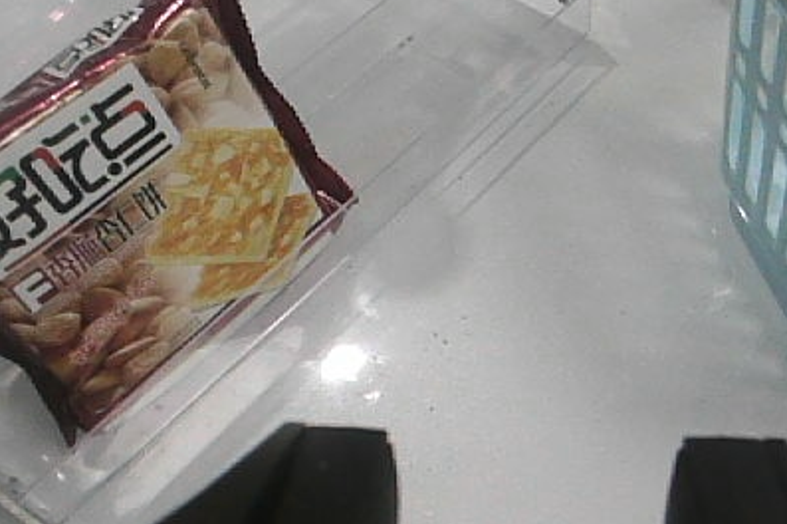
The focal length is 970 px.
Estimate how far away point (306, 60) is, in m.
0.509
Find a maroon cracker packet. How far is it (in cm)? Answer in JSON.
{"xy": [143, 189], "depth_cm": 34.8}
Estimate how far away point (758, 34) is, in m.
0.347
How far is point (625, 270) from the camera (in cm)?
43.1
